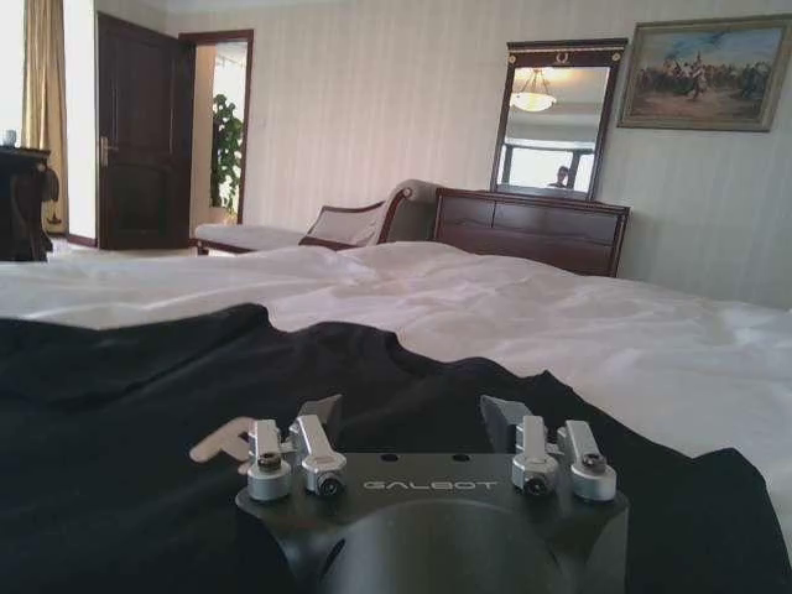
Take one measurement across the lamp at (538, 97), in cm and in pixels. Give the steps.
Physical span: about 22.5 cm
Edges: (524, 85), (549, 107)
Apparent span = sqrt((549 - 524)^2 + (107 - 85)^2) = 33 px
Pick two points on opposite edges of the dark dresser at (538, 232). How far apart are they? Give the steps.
Physical span: about 111.1 cm
Edges: (436, 221), (622, 241)
Apparent span = sqrt((622 - 436)^2 + (241 - 221)^2) = 187 px
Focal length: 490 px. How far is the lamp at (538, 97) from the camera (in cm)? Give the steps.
Distance from the camera = focal length * physical span / apparent span = 490 * 22.5 / 33 = 334.1 cm
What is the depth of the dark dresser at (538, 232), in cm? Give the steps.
Distance from the camera = focal length * physical span / apparent span = 490 * 111.1 / 187 = 291.1 cm
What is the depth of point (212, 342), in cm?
41.4
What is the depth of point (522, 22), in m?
3.20
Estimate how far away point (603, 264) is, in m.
2.74
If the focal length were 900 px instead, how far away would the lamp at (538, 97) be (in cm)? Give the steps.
Distance from the camera = focal length * physical span / apparent span = 900 * 22.5 / 33 = 613.6 cm
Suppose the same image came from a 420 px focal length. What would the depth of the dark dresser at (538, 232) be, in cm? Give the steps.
Distance from the camera = focal length * physical span / apparent span = 420 * 111.1 / 187 = 249.5 cm
